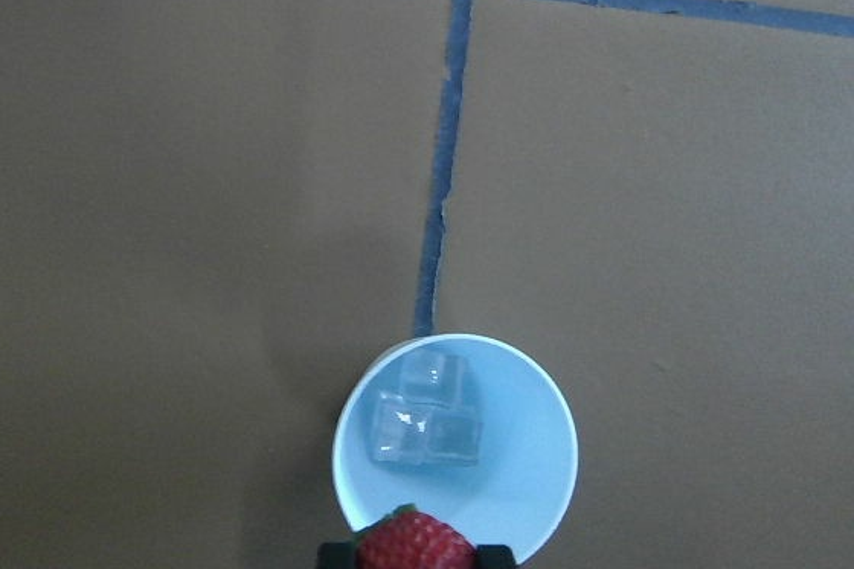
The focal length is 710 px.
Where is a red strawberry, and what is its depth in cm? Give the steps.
Location: (407, 539)
Opposite edges: (359, 536), (461, 536)
Apparent span = 461 - 359 = 102 px
True span ~ 2.2 cm
Distance from the camera = focal length * true span / apparent span = 710 * 2.2 / 102 = 15.3 cm
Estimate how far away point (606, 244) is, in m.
0.315
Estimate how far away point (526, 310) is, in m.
0.311
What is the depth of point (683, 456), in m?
0.308
